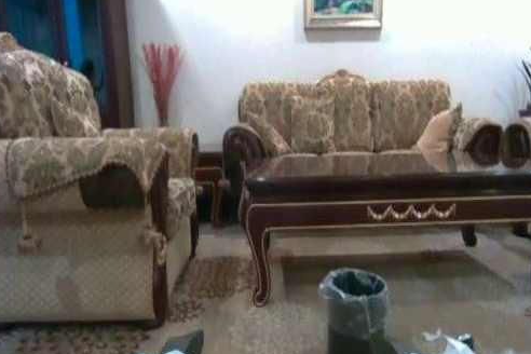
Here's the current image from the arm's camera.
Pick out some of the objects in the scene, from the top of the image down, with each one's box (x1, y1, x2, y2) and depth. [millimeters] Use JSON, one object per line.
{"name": "red dried flower", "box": [141, 43, 183, 126], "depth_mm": 3398}
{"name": "beige patterned sofa", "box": [223, 70, 503, 171], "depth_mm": 3301}
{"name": "beige throw pillow", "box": [291, 96, 336, 154], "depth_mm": 3165}
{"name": "beige throw pillow", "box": [51, 97, 100, 138], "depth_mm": 1794}
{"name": "beige throw pillow", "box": [416, 104, 462, 152], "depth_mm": 2999}
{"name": "beige throw pillow", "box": [246, 113, 291, 156], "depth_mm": 2851}
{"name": "wooden side table", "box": [194, 144, 230, 228], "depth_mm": 2862}

